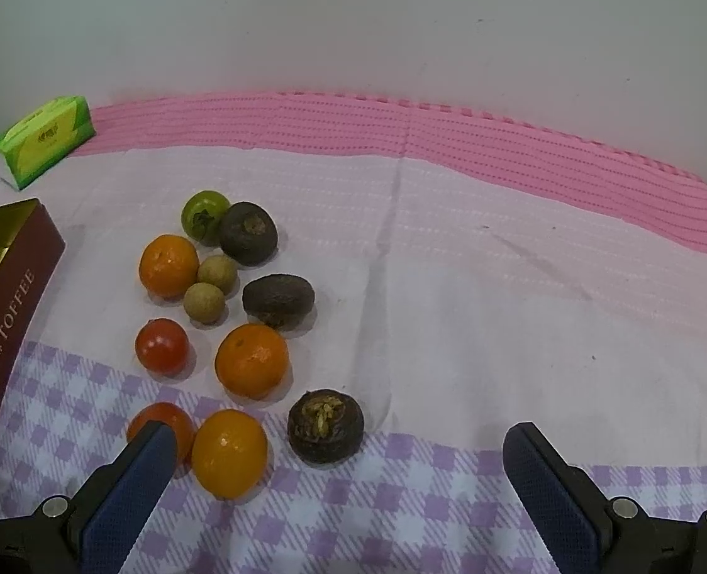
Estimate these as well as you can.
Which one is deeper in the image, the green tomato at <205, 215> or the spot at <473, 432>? the green tomato at <205, 215>
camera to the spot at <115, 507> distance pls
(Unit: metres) Roughly 0.063 metres.
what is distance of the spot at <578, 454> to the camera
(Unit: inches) Depth: 6.9 inches.
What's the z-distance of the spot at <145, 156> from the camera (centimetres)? About 35.8 centimetres from the camera.
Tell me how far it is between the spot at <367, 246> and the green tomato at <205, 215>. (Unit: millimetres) They're about 113 millimetres apart.
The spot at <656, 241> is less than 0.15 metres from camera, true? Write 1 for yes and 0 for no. 0
